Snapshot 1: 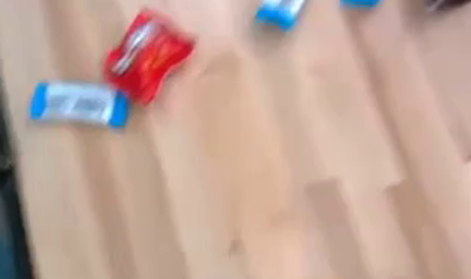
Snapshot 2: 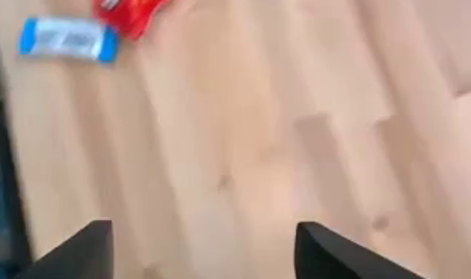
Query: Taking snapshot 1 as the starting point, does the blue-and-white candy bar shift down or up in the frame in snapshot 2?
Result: up
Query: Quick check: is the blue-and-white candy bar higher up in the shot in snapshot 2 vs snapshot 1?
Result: yes
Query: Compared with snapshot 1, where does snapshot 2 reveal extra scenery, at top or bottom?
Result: bottom
